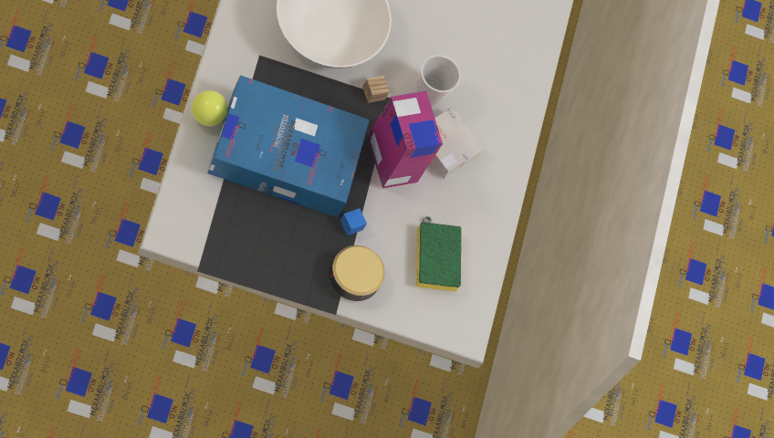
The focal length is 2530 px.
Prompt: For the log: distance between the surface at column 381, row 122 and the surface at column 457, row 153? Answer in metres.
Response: 0.15 meters.

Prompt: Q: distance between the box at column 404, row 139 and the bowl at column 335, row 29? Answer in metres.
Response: 0.31 meters.

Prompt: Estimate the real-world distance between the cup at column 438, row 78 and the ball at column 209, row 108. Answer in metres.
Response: 0.40 meters.

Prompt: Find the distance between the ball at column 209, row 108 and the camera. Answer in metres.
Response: 4.01 meters.

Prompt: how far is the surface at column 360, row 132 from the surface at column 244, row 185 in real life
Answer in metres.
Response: 0.21 meters.

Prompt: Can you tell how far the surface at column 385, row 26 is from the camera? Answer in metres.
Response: 4.14 meters.

